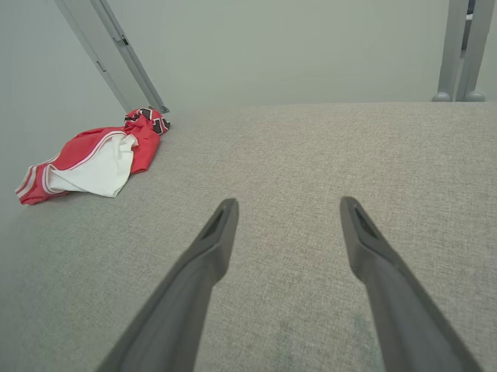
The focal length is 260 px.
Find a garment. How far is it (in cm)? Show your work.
Pixel: (107, 153)
Edge pixels: (46, 199), (164, 118)
Span in the image = sqrt((164 - 46)**2 + (199 - 118)**2) = 143 px
True span ~ 22.8 cm
Depth = focal length * true span / span in the image = 260 * 22.8 / 143 = 41.5 cm
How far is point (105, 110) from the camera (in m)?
0.86
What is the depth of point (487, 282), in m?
0.15
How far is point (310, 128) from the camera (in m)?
0.35
